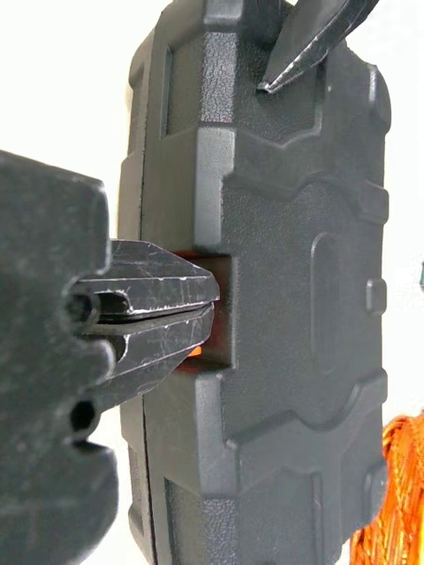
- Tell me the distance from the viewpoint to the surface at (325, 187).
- I'd estimate 145 mm.
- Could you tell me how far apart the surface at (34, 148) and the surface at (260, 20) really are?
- Estimated: 89 mm.
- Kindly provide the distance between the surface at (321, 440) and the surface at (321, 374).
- I get 27 mm.
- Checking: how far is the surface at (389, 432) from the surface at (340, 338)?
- They're about 204 mm apart.
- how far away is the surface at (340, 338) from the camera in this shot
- Somewhere near 156 mm.
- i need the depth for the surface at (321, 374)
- It's about 145 mm away.
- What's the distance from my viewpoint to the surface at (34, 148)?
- Roughly 123 mm.
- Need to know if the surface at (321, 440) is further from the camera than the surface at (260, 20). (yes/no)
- Yes
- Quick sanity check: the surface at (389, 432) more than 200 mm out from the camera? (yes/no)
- Yes
